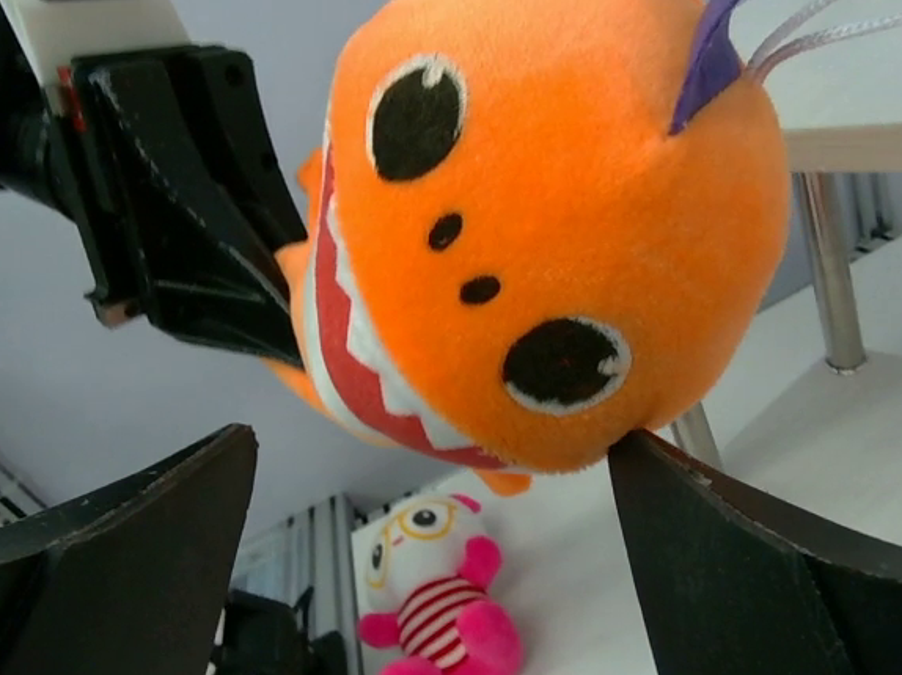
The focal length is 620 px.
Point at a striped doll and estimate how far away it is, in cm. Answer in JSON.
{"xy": [432, 561], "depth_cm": 49.8}
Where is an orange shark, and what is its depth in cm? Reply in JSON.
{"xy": [547, 179], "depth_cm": 9.6}
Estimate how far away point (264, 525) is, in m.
0.766
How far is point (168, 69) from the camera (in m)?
0.211
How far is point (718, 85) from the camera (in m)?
0.100
